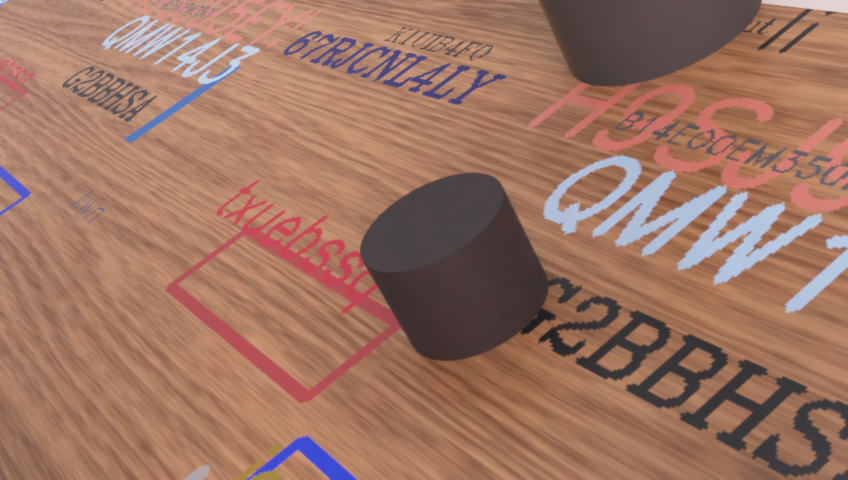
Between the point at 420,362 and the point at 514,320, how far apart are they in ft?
0.083

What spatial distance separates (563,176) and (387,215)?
5.7cm

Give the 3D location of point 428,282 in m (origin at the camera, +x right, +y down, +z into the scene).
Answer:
(0.001, 0.009, 0.274)

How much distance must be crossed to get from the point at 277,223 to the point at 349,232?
1.38 inches

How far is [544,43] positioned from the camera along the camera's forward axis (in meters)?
0.405

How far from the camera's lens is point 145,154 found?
19.16 inches

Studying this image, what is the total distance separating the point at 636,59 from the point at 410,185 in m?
0.073

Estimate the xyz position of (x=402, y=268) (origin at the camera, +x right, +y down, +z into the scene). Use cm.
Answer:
(-0.5, 0.6, 27.5)

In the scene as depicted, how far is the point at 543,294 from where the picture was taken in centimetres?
28.9

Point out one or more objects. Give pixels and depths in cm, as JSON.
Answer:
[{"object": "cylinder", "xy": [456, 266], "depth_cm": 27.2}]

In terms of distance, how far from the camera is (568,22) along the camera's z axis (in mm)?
355

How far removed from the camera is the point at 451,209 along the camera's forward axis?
28.7 centimetres

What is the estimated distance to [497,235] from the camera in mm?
276

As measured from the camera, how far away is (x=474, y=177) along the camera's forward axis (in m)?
0.294

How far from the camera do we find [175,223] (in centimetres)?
42.0

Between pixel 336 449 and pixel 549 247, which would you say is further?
pixel 549 247

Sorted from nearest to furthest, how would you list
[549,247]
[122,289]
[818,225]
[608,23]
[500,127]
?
[818,225] → [549,247] → [608,23] → [500,127] → [122,289]

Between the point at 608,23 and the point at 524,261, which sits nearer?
the point at 524,261
